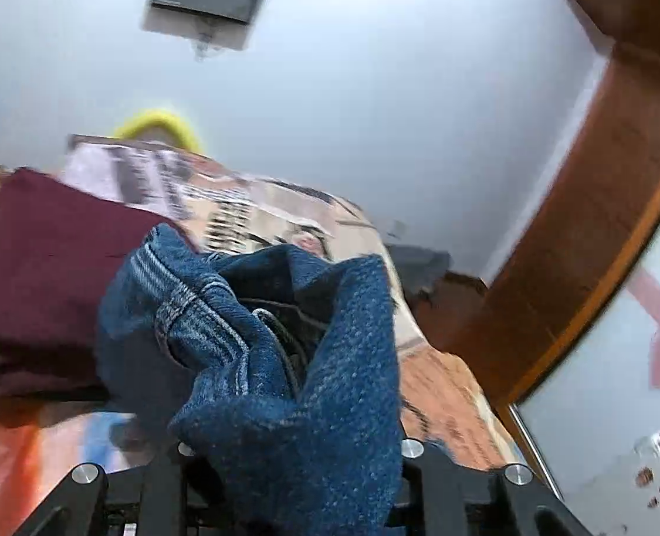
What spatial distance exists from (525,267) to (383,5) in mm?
1618

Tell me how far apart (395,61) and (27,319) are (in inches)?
60.43

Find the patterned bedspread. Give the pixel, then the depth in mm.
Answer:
(447,397), 470 mm

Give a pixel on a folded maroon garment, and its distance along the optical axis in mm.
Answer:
[49, 286], 227 mm

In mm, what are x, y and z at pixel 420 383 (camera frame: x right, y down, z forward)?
(138, 170, 508)

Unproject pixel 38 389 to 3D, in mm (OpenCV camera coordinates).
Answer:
(-248, 101, 220)

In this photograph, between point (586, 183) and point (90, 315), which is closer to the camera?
point (90, 315)

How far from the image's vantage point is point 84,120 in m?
1.086

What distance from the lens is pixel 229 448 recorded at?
0.201 ft

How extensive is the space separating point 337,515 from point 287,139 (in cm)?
149.4

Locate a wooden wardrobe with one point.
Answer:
[613, 193]

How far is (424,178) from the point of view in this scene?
1.724m

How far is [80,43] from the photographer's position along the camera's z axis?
90.1cm

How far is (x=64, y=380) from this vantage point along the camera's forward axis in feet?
0.776

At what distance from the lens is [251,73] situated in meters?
1.219

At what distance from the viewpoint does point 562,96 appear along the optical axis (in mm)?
1605

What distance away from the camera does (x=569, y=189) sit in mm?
1716

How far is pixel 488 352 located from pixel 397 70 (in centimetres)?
144.2

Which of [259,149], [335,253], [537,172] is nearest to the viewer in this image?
[335,253]

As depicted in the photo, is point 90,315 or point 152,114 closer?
point 90,315
